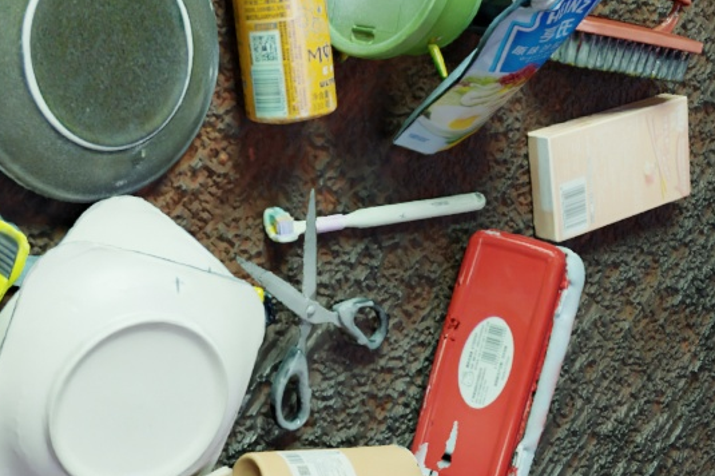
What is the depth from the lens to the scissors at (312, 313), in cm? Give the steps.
Opposite edges: (314, 192), (287, 431)
Physical size across the line of sight ≈ 16.0 cm
Size in the image = √((314 − 287)² + (431 − 192)²) = 241 px
Focal length ≈ 1230 px
Depth = focal length × physical size ÷ size in the image = 1230 × 16.0 ÷ 241 = 81.7 cm
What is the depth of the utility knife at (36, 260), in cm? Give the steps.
Opposite edges: (21, 272), (270, 303)
Physical size across the line of sight ≈ 15.5 cm
Size in the image = √((270 − 21)² + (303 − 272)²) = 251 px
Depth = focal length × physical size ÷ size in the image = 1230 × 15.5 ÷ 251 = 76.0 cm
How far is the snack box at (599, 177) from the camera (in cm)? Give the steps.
Opposite edges: (531, 191), (689, 146)
Physical size across the line of sight ≈ 13.0 cm
Size in the image = √((689 − 531)² + (191 − 146)²) = 164 px
Depth = focal length × physical size ÷ size in the image = 1230 × 13.0 ÷ 164 = 97.5 cm
